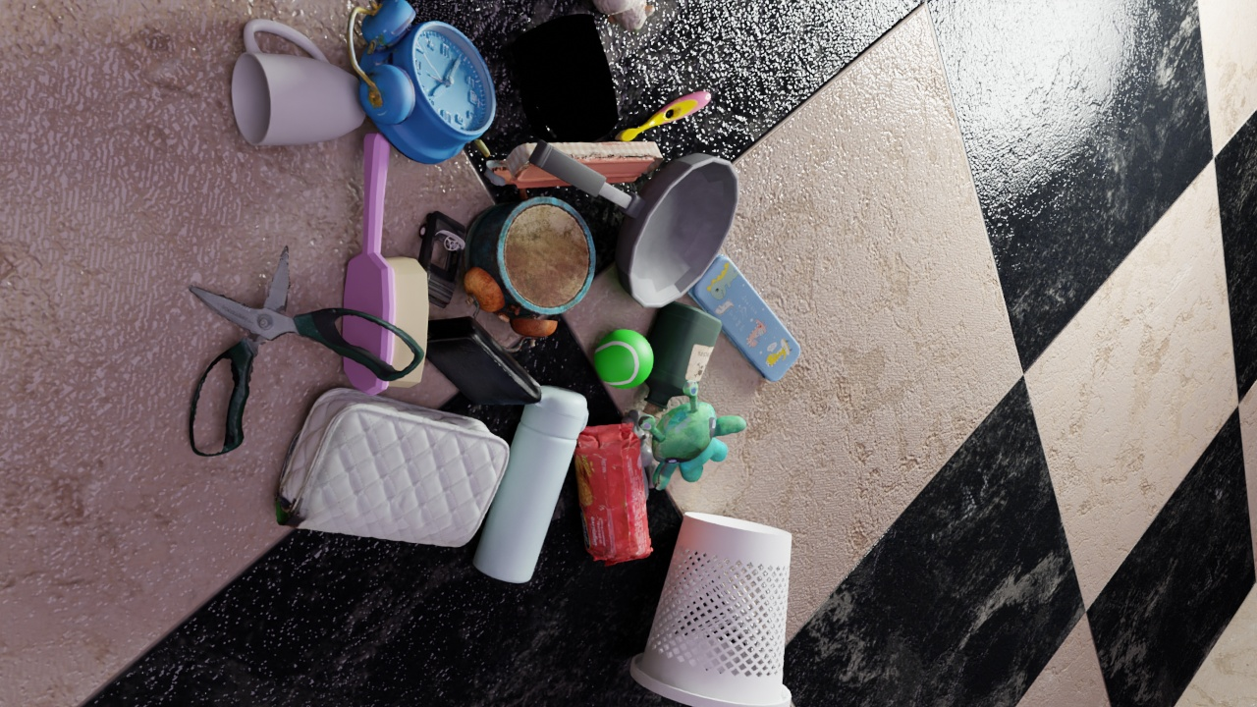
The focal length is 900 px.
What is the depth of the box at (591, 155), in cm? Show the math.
Edge pixels: (486, 164), (662, 159)
True size parallel to the image plane ≈ 17.4 cm
Size in pixels = √((662 - 486)² + (164 - 159)²) = 176 px
Depth = focal length × true size / size in pixels = 900 × 17.4 / 176 = 89.0 cm
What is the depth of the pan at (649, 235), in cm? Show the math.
Edge pixels: (530, 163), (731, 163)
True size parallel to the image plane ≈ 19.9 cm
Size in pixels = 731 - 530 = 201 px
Depth = focal length × true size / size in pixels = 900 × 19.9 / 201 = 89.1 cm
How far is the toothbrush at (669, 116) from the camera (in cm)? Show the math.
Edge pixels: (615, 137), (711, 95)
True size parallel to the image plane ≈ 11.4 cm
Size in pixels = √((711 - 615)² + (137 - 95)²) = 105 px
Depth = focal length × true size / size in pixels = 900 × 11.4 / 105 = 97.7 cm
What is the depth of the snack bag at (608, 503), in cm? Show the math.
Edge pixels: (604, 424), (622, 562)
True size parallel to the image plane ≈ 15.7 cm
Size in pixels = √((622 - 604)² + (562 - 424)²) = 139 px
Depth = focal length × true size / size in pixels = 900 × 15.7 / 139 = 101.7 cm
